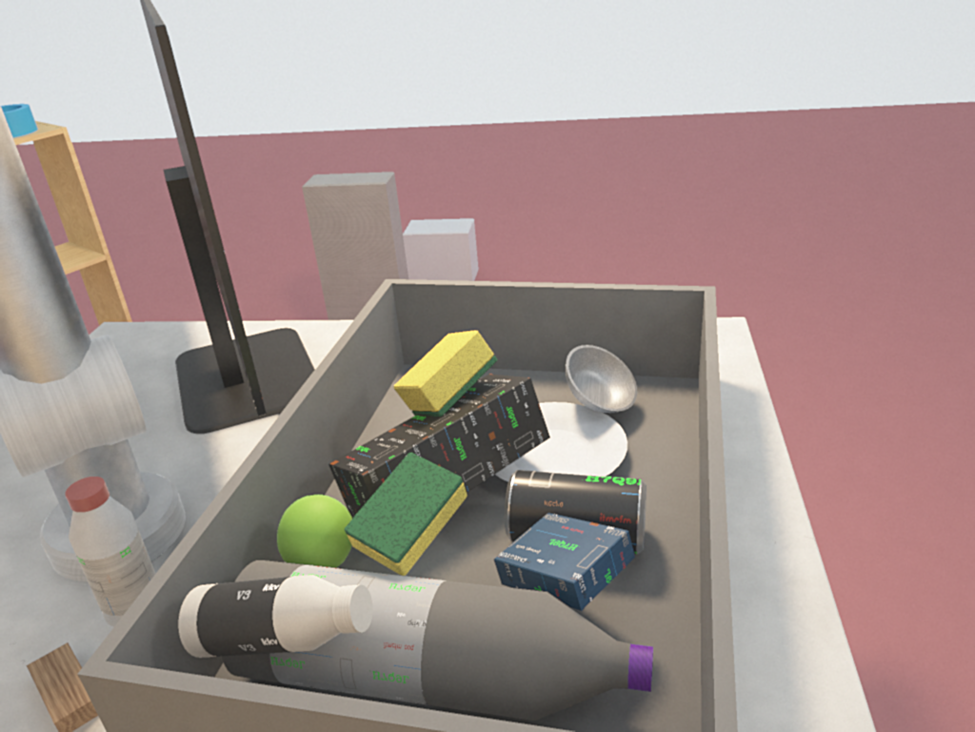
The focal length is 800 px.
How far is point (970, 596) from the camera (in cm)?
148.4
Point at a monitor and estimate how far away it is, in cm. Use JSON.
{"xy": [269, 349], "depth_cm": 109.9}
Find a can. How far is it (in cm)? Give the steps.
Location: (576, 501)
Edge pixels: (504, 505), (645, 516)
Apparent size = √((645 - 504)² + (516 - 505)²) = 141 px
Real size ≈ 12.2 cm
Depth = focal length · real size / apparent size = 800 · 12.2 / 141 = 69.2 cm
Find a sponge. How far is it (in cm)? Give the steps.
Location: (446, 374)
Edge pixels: (409, 408), (483, 339)
Apparent size = √((483 - 409)² + (408 - 339)²) = 101 px
Real size ≈ 10.0 cm
Depth = focal length · real size / apparent size = 800 · 10.0 / 101 = 79.2 cm
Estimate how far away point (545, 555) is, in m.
0.621
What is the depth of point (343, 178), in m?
2.074
